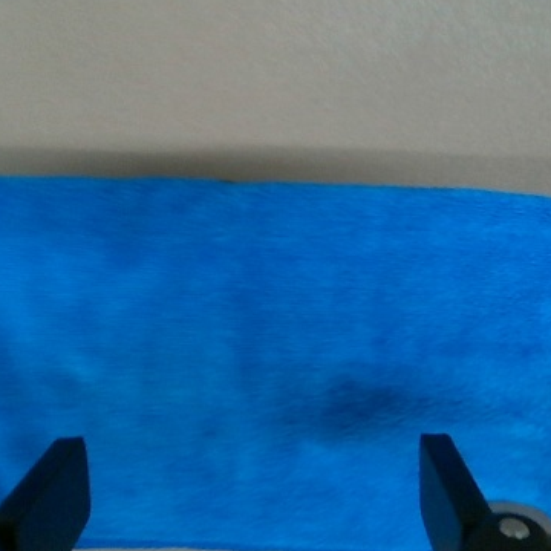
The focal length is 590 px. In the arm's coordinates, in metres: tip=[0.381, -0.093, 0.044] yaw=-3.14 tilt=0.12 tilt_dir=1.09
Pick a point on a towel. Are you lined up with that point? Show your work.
Towel: pixel (250, 346)
Going straight down, the gripper lands at: (269, 367)
Gap right in the image ~ -0.007 m
Gap up in the image ~ 0.008 m
Image right, in the arm's axes = (cos(yaw), sin(yaw)) = (cos(-3.14), sin(-3.14)) = (-1.000, -0.002)
Image up, in the arm's axes = (-sin(yaw), cos(yaw)) = (0.002, -1.000)
Move = gap right * image right + gap up * image up = -0.007 * (-1.000, -0.002) + 0.008 * (0.002, -1.000) = (0.007, -0.008) m
Target = tip + move = (0.381, -0.093) + (0.007, -0.008) = (0.388, -0.101) m
Length of the move = sqrt(0.007**2 + (-0.008)**2) = 0.011 m
Lined up (within 0.02 m)? 0.011 < 0.02, so yes
